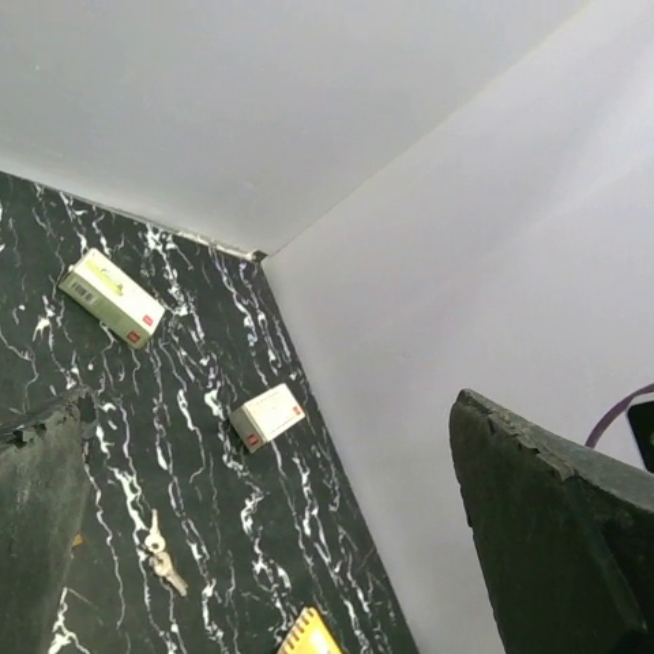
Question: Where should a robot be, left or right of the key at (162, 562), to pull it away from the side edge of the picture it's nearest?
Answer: right

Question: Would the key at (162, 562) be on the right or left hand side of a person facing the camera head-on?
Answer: right

